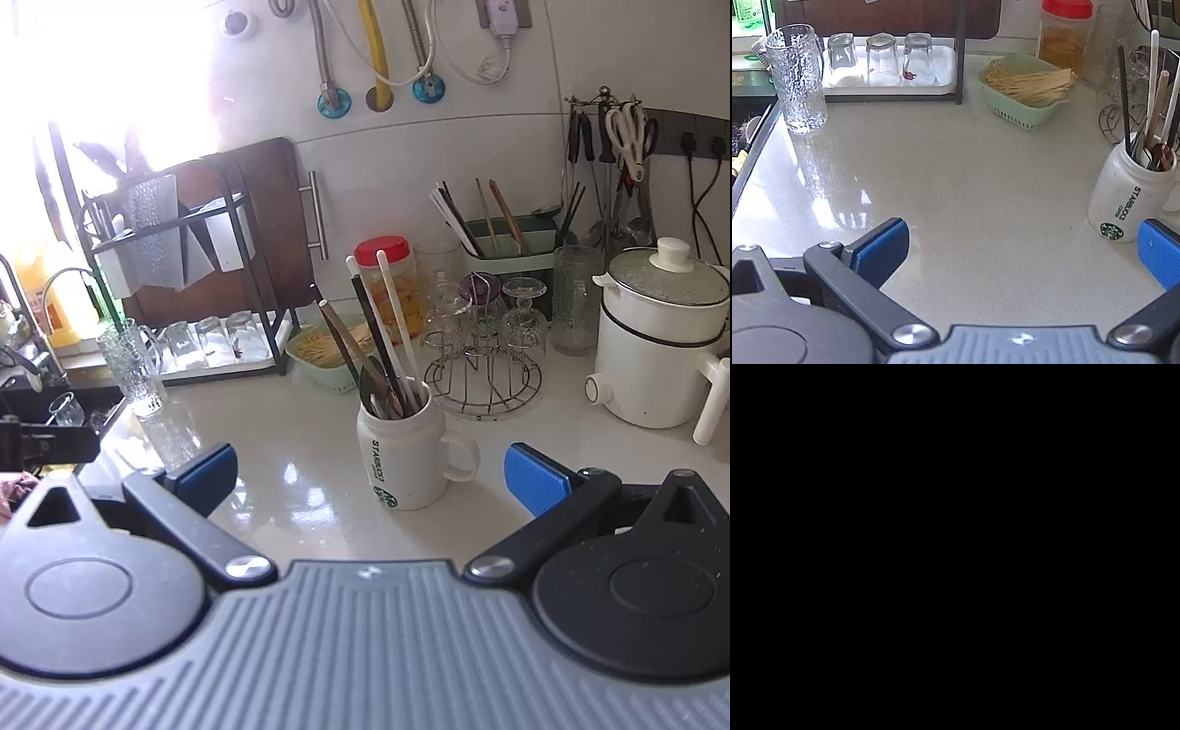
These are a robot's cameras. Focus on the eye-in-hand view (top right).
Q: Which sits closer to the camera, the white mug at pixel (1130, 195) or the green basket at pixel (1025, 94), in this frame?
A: The white mug
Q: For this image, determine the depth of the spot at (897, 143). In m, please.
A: 0.565 m
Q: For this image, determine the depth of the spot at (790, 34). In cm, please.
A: 50.9 cm
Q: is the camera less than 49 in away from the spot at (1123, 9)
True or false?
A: True
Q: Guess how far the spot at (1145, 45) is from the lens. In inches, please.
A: 23.1 in
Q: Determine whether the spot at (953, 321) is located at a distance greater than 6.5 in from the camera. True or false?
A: True
